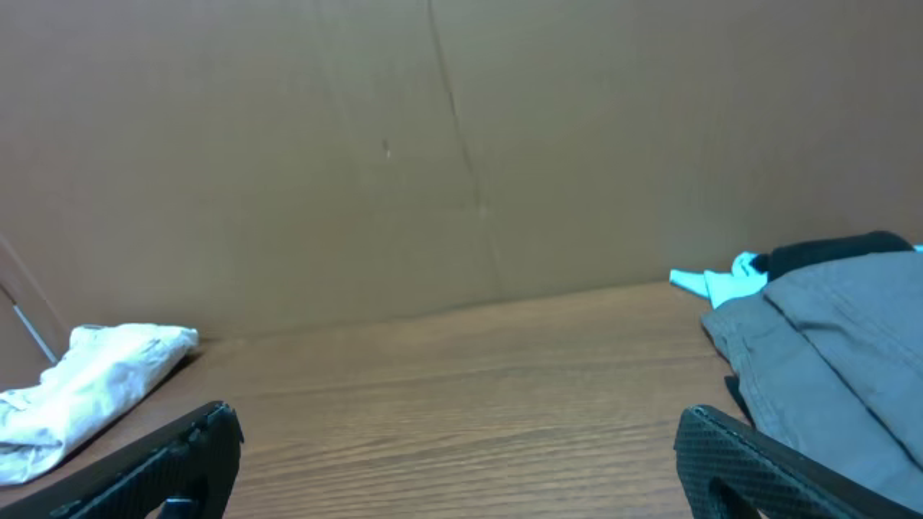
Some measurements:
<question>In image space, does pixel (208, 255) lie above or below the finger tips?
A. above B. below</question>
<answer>A. above</answer>
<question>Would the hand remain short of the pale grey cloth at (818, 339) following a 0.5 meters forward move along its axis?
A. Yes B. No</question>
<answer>B. No</answer>
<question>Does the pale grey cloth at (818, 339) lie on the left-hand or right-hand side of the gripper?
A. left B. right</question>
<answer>B. right</answer>
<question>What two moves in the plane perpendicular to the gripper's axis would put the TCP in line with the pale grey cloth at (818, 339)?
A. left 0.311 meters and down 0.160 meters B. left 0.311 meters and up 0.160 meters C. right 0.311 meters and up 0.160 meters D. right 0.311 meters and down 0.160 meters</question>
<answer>D. right 0.311 meters and down 0.160 meters</answer>
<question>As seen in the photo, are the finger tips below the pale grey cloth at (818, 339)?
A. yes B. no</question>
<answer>A. yes</answer>
